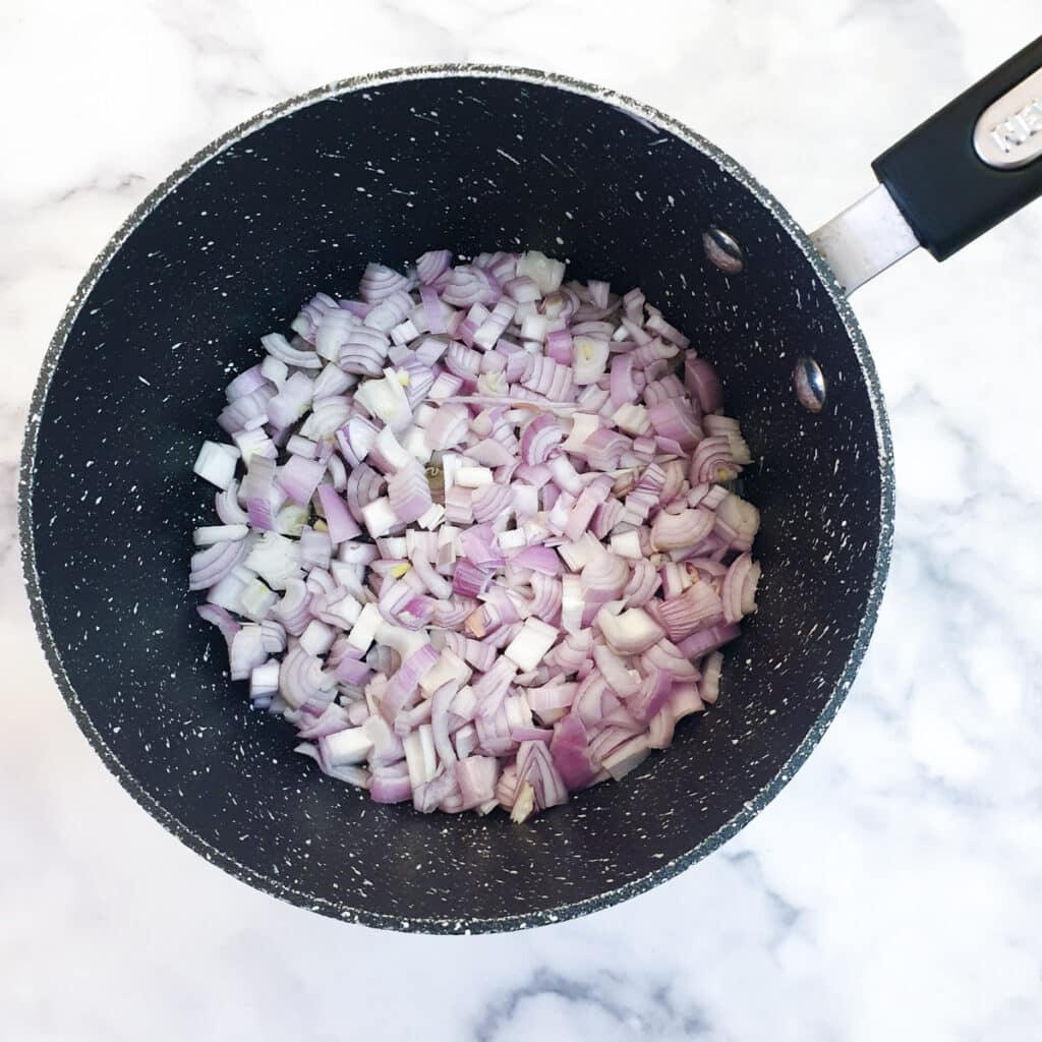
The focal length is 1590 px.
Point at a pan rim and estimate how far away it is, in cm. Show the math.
Position in the image: (343, 907)
Edges: (180, 837), (743, 169)
Size in the image = sqrt((743 - 180)^2 + (837 - 169)^2) = 874 px
Real size ≈ 18.5 cm
Depth = focal length * real size / size in the image = 1590 * 18.5 / 874 = 33.7 cm
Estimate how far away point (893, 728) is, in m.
0.40
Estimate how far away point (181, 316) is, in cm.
37.6
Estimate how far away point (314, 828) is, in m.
0.38
